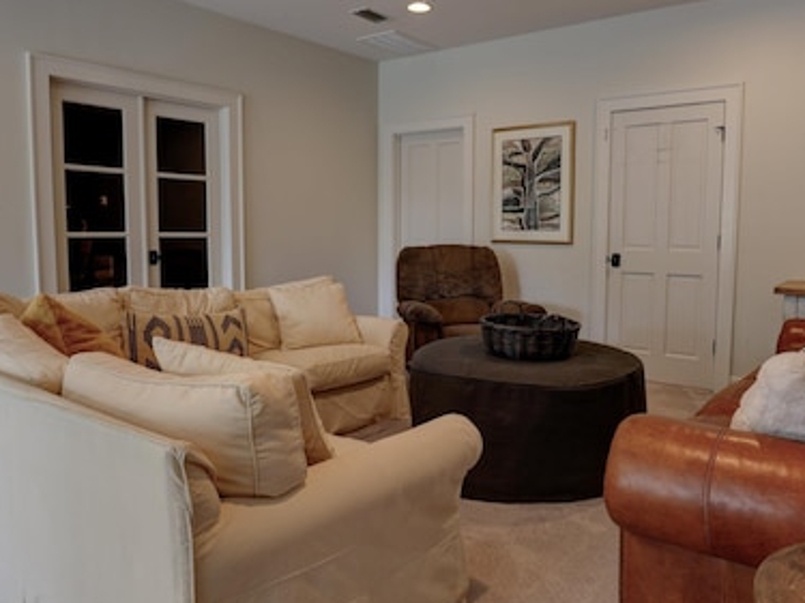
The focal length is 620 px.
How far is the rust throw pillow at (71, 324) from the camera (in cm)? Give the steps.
Edges: (23, 310), (124, 357)
Actual size ~ 37.0 cm
Apparent size = sqrt((124 - 23)**2 + (357 - 310)**2) = 111 px
Depth = focal length * actual size / apparent size = 620 * 37.0 / 111 = 206.7 cm
